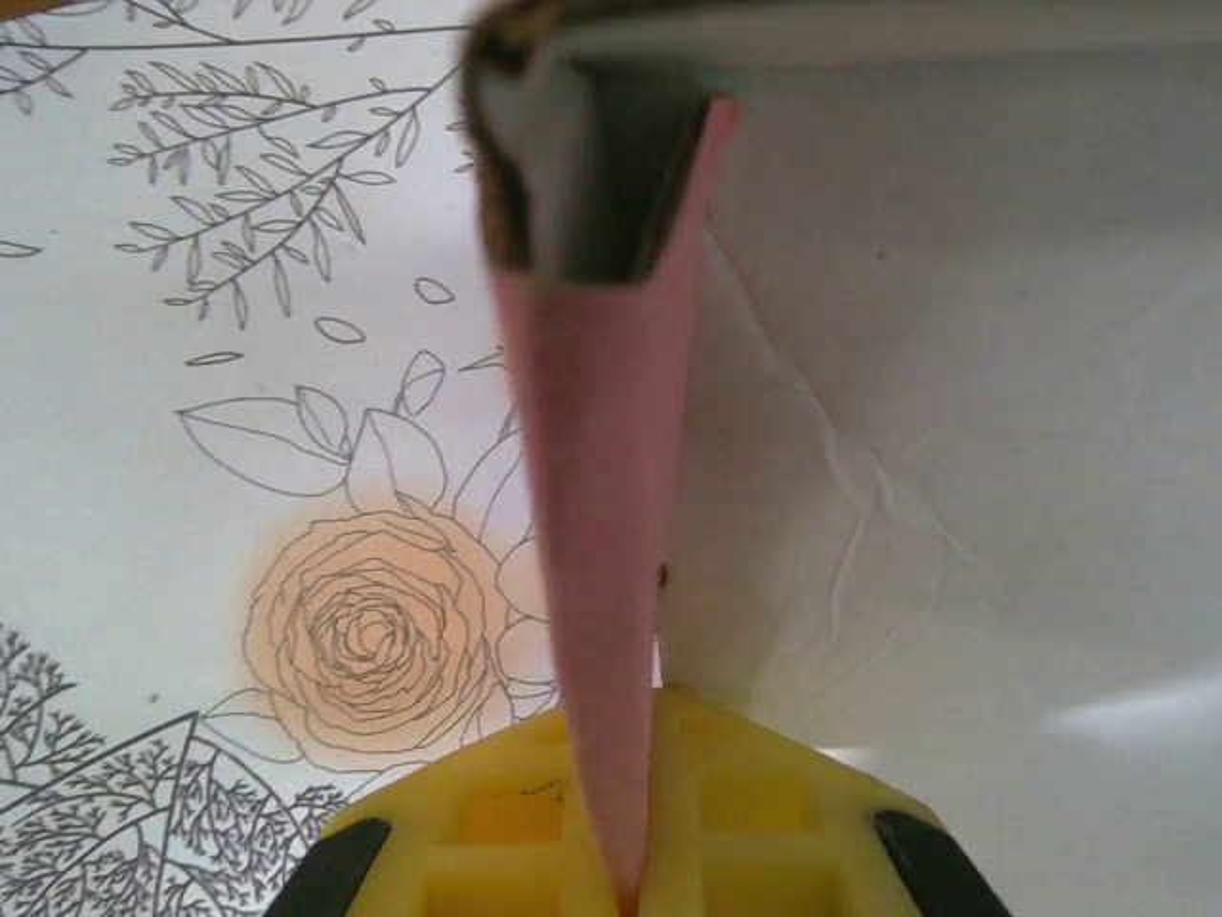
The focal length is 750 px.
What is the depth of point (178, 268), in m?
0.11
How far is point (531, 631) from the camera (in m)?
0.12
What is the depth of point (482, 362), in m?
0.12
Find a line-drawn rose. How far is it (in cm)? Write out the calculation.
Pixel: (379, 612)
Edges: (255, 674), (506, 601)
Apparent size = √((506 - 255)² + (674 - 601)²) = 261 px
Physical size ≈ 4.0 cm
Depth = focal length × physical size / apparent size = 750 × 4.0 / 261 = 11.5 cm
